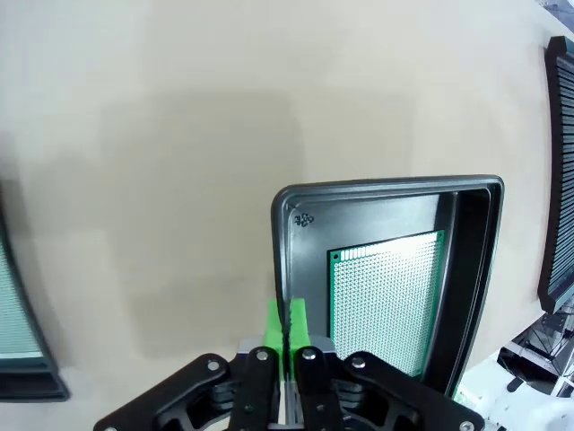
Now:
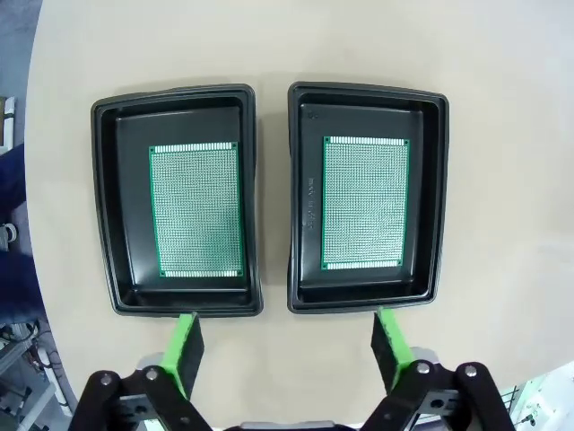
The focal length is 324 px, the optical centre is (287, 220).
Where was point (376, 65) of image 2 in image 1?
[141, 84]
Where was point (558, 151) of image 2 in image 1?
[430, 144]
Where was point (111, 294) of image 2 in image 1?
out of view
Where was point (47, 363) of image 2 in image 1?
out of view
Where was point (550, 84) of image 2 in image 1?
[415, 61]
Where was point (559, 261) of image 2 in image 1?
hidden
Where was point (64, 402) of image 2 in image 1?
out of view
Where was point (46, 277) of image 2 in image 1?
out of view
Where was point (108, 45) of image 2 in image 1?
out of view
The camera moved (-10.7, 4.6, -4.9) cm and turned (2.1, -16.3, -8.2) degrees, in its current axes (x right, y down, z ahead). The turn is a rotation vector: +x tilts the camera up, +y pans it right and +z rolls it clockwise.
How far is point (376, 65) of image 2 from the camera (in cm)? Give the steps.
In image 1: (141, 84)
Lens distortion: too large to triangulate
Estimated depth ≈ 26.0 cm
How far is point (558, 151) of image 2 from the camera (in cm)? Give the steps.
In image 1: (430, 144)
Lens distortion: too large to triangulate
Estimated depth ≈ 28.7 cm
